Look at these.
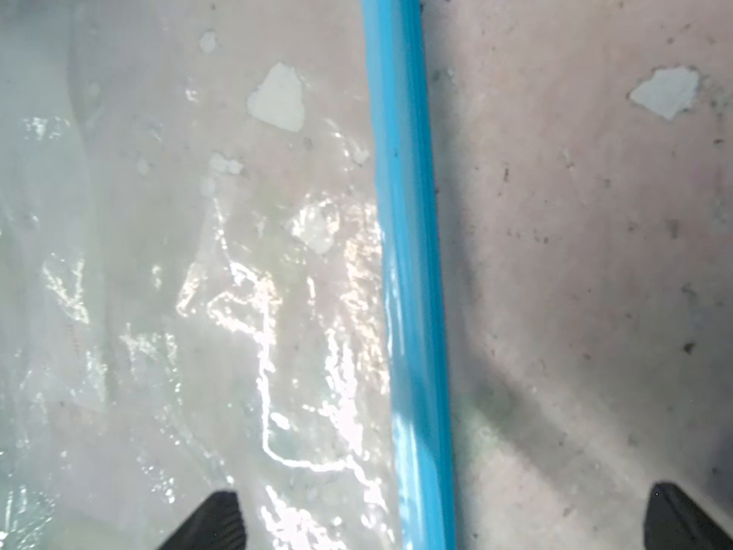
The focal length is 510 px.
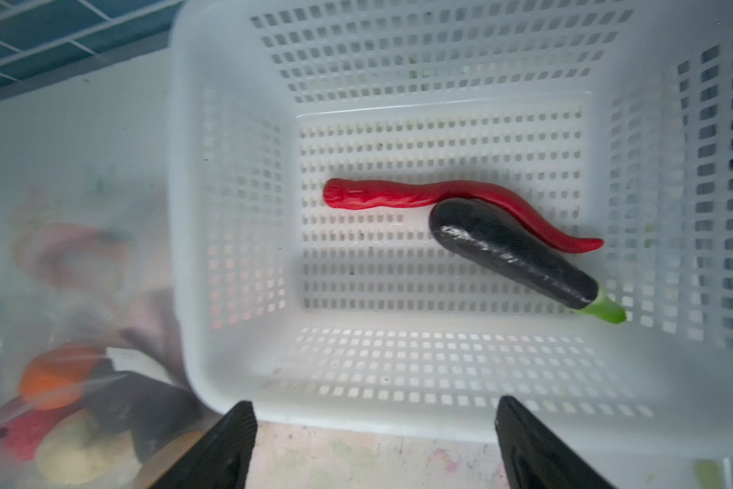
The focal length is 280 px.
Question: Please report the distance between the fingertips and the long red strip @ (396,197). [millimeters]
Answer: Something like 179 mm.

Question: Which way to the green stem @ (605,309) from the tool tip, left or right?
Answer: Right for the green stem @ (605,309).

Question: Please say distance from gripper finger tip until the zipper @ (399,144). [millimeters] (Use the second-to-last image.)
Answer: About 72 mm straight-line.

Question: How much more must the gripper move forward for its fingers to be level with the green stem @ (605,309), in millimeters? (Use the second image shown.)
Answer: Roughly 106 mm ahead of the tips.

